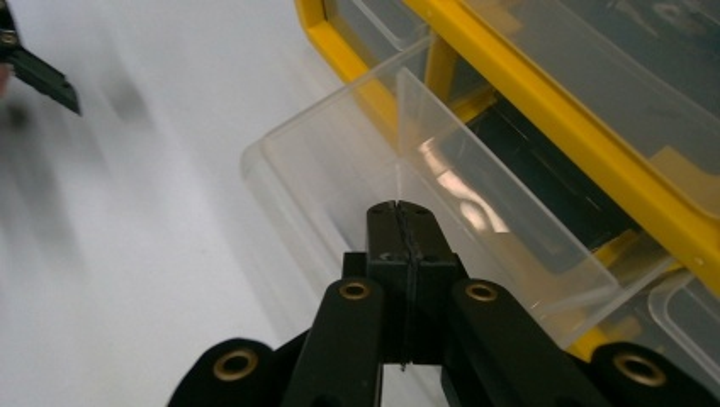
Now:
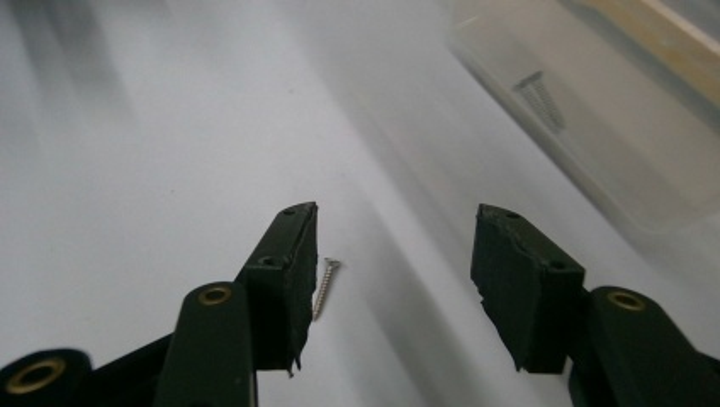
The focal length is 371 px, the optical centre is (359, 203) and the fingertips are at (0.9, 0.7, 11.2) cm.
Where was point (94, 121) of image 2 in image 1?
[54, 275]
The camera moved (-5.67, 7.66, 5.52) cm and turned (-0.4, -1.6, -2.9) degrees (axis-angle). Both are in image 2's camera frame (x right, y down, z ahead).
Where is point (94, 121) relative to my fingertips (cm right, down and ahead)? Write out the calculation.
In image 1: (54, 275)
Lens distortion: small
Corrected for the turn = (54, 275) rotated by (0.4, 1.6, 2.9) degrees = (68, 256)
Disparity in y = 256 - 121 = 135 px
Pixels from centre = 256 - 203 = 53 px
Depth = (focal length * move down - pixels from centre * move ahead) / disparity = (371 * 7.66 - 53 * 5.52) / 135 = (2841.86 - 292.56) / 135 = 2549.3 / 135 = 18.9 cm
Right of the camera: about -13.7 cm
Down from the camera: about -4.2 cm
Offset = (right, down, depth) - fingertips = (-13.7, -4.2, 18.9) - (0.9, 0.7, 11.2) = (-14.6, -4.9, 7.7) cm
Between the fingers? no
